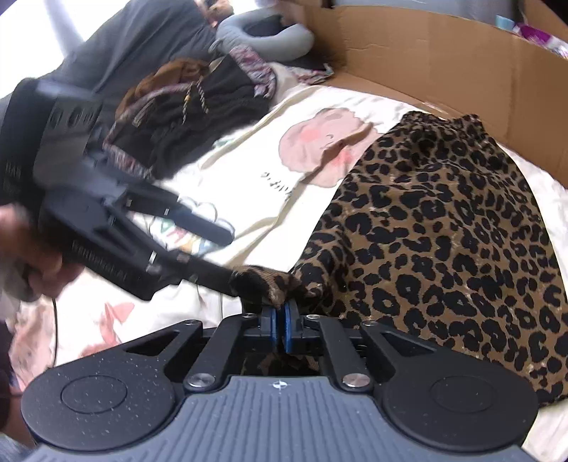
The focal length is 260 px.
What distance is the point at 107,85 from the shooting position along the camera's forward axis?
1.697 feet

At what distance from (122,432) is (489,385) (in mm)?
85

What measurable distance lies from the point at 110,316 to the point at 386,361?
0.320 m

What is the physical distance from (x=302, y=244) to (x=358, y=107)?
13.36 inches

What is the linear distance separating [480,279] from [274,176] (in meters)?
0.281

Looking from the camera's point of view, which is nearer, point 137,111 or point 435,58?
point 435,58

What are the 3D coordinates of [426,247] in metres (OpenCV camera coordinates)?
(0.132, 0.005, 0.220)

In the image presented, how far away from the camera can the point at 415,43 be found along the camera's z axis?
38.4 centimetres

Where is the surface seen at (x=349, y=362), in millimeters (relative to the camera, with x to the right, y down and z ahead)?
(18, 32, 64)

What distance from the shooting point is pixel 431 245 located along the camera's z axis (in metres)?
0.220

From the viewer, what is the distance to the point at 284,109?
0.491 meters

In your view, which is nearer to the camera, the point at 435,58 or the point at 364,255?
the point at 364,255

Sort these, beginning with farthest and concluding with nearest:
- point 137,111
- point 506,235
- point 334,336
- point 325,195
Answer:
point 137,111, point 325,195, point 506,235, point 334,336

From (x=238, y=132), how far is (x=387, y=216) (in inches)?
13.62

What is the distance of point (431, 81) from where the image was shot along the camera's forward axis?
414 millimetres

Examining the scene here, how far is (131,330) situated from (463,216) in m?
0.375

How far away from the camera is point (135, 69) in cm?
53.3

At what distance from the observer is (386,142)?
0.309m

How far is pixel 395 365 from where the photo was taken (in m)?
0.061

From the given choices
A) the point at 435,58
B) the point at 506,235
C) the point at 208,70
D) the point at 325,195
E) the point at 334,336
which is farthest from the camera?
the point at 208,70

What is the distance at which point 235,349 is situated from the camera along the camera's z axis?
2.87 inches

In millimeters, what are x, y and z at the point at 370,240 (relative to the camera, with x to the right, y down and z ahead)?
(82, -1, 242)

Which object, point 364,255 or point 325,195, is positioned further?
point 325,195
